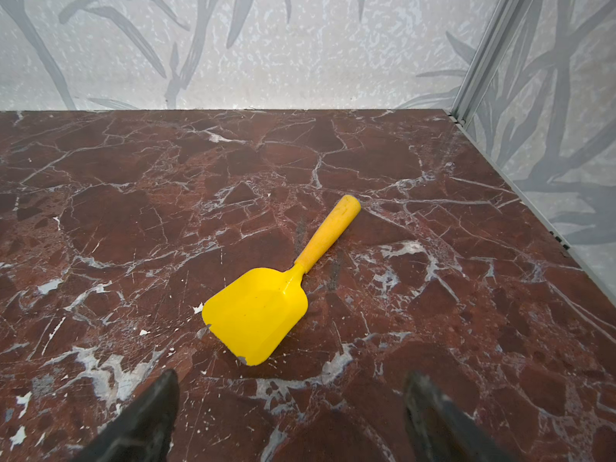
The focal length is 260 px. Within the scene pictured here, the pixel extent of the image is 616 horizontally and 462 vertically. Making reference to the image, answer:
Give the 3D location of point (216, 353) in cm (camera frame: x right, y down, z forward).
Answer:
(-7.8, 9.8, 21.6)

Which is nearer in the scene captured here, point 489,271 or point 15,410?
point 15,410

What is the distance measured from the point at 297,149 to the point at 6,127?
20.27 inches

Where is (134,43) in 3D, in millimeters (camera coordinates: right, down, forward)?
(-312, -315, 445)

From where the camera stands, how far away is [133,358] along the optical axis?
0.680ft

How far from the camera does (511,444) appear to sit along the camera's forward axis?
0.20 metres

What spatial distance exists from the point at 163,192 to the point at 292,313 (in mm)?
241

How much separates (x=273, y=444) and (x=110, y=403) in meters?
0.13

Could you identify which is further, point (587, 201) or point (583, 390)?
point (587, 201)

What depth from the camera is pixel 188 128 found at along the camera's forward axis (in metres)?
0.45

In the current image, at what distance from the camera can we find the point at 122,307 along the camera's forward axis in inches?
9.21

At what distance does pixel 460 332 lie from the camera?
9.70 inches

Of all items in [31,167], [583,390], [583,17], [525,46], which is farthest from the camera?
[525,46]

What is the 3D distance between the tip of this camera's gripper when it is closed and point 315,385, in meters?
0.13

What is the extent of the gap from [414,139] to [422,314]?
12.22 inches

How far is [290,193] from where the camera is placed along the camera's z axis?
0.35 metres

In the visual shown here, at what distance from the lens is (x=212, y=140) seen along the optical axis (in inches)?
16.75

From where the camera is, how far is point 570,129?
15.44 inches

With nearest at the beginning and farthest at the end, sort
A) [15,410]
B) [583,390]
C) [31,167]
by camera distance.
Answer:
[15,410] → [583,390] → [31,167]

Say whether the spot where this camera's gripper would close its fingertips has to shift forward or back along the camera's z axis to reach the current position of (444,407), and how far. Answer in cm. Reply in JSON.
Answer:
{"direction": "back", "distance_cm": 1.9}

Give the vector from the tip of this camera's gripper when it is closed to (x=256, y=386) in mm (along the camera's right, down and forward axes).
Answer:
(-33, 65, 110)

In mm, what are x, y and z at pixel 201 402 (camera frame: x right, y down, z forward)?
(-82, 123, 193)

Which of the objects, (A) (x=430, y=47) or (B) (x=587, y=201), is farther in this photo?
(A) (x=430, y=47)

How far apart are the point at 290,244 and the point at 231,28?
0.40 m

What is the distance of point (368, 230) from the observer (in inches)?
12.50

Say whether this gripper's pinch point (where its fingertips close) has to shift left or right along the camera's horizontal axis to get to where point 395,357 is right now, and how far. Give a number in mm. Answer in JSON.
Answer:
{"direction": "right", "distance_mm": 82}

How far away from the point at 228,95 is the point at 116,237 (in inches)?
14.13
